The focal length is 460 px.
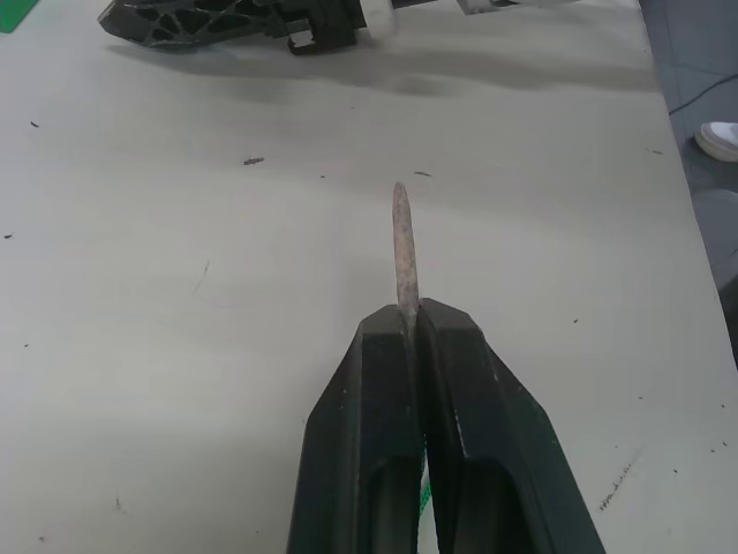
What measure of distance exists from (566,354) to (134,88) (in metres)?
0.170

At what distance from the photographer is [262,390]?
115mm

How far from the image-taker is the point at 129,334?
119mm

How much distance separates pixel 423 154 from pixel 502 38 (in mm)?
79

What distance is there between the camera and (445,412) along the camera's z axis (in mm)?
65

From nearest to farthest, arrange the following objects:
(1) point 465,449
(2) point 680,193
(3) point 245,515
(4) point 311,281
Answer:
(1) point 465,449, (3) point 245,515, (4) point 311,281, (2) point 680,193

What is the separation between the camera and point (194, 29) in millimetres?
173

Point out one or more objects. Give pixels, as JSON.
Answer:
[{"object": "lace", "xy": [403, 248]}]

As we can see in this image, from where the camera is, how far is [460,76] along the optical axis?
0.181 metres

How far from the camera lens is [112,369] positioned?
0.114 m

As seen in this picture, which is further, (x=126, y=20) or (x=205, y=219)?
(x=126, y=20)

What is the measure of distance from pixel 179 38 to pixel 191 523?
16.8cm

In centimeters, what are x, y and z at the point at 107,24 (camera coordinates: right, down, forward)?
(-10.0, -9.6, 17.4)

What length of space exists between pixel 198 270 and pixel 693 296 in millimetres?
150

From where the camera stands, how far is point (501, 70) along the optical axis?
18.4 centimetres

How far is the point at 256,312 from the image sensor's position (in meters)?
0.125

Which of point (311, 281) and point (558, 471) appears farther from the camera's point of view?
point (311, 281)

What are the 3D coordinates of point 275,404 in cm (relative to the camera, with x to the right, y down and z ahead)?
(-2.3, 3.2, 11.3)
